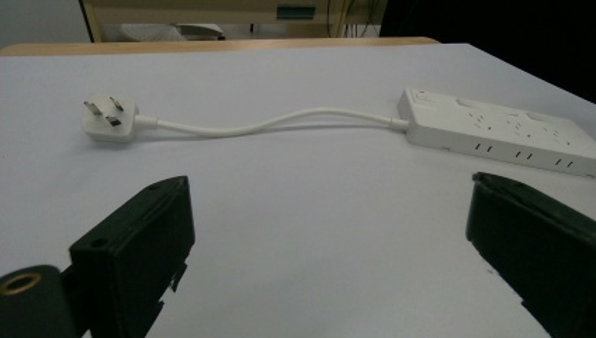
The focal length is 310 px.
So which is further, the point at (93, 249) or the plug at (108, 119)?
the plug at (108, 119)

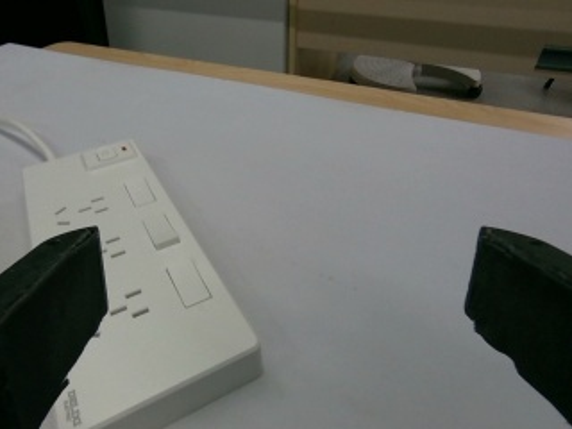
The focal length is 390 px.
So which is further, the strip at (142, 295) or the point at (562, 49)?
the point at (562, 49)

